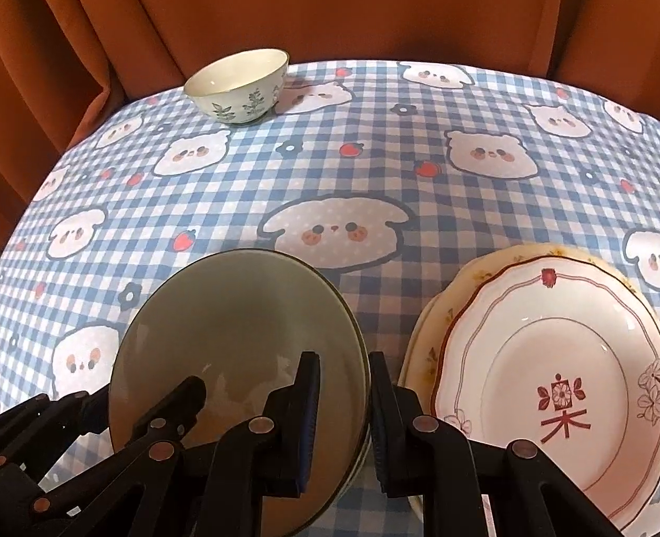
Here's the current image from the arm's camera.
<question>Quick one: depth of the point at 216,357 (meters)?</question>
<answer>around 0.141 m</answer>
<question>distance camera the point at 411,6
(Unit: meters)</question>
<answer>around 0.329 m</answer>
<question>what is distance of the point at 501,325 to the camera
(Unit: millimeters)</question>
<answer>around 161 mm</answer>
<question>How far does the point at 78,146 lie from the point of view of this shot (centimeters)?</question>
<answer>around 44.1 cm</answer>
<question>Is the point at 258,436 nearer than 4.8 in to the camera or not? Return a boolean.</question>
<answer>true</answer>
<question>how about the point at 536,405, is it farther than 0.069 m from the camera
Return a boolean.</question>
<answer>true</answer>
